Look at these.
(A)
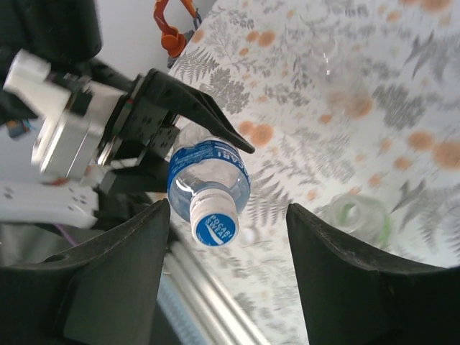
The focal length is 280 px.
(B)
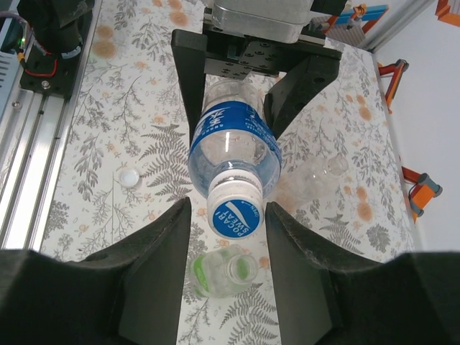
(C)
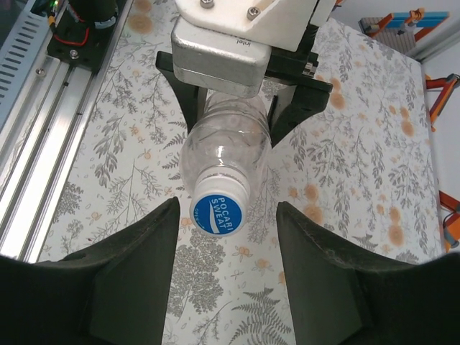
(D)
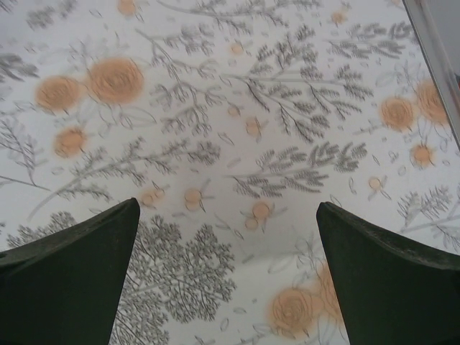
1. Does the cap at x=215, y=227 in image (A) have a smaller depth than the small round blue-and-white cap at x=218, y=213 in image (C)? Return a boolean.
false
